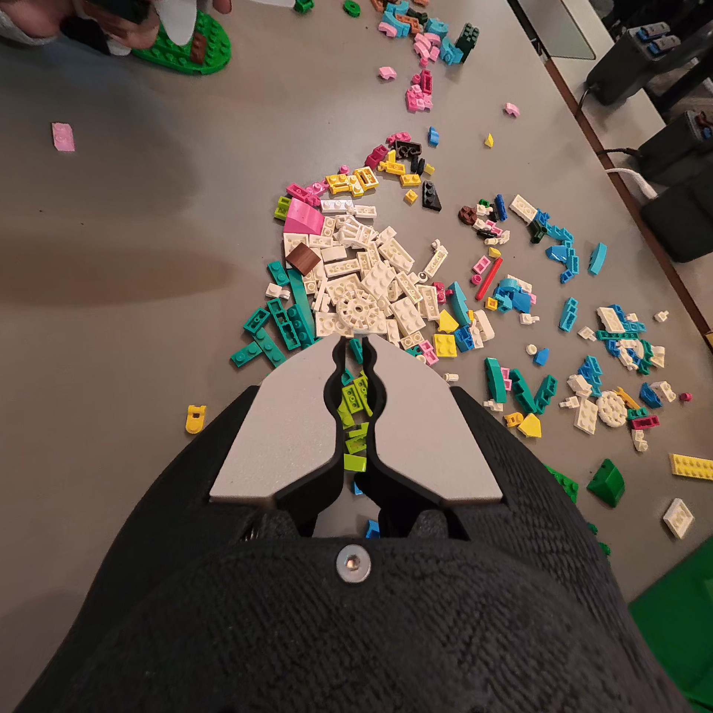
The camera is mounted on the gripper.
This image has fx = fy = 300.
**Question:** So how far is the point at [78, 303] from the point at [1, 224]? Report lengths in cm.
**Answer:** 5.8 cm

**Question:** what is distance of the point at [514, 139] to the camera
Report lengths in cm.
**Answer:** 29.9 cm

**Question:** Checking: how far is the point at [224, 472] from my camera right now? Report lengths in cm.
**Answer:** 6.9 cm

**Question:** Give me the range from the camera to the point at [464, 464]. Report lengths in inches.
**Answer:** 2.8 in

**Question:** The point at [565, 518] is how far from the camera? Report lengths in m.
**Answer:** 0.060 m

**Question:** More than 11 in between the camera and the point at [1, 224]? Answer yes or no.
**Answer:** no

